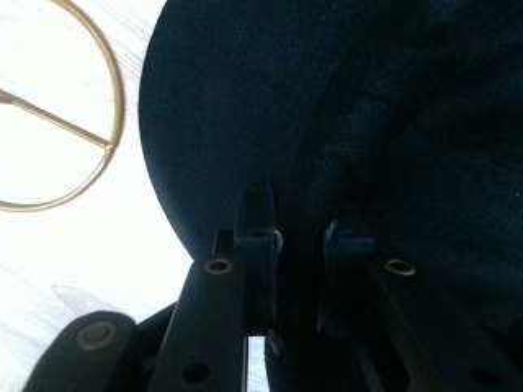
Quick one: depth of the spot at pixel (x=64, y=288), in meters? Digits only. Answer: 0.27
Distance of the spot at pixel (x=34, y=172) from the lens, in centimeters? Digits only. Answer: 26
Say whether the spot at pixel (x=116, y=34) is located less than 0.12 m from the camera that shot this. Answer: No.
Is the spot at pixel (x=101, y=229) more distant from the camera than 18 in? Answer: No.
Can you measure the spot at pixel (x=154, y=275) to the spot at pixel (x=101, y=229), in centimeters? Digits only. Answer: 5
